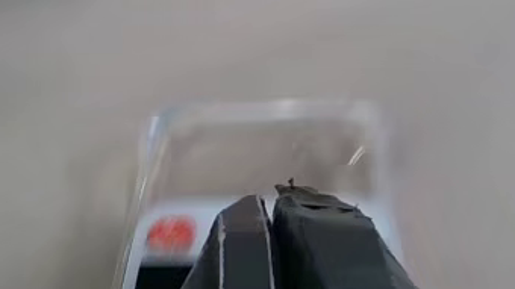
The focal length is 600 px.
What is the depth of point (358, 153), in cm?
13.7
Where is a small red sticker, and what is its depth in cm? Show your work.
Pixel: (170, 233)
Opposite edges: (147, 234), (194, 234)
Size in pixels = 194 - 147 = 47 px
Physical size ≈ 1.0 cm
Depth = focal length * physical size / size in pixels = 600 * 1.0 / 47 = 12.8 cm
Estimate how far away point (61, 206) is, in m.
0.14
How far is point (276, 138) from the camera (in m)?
0.14
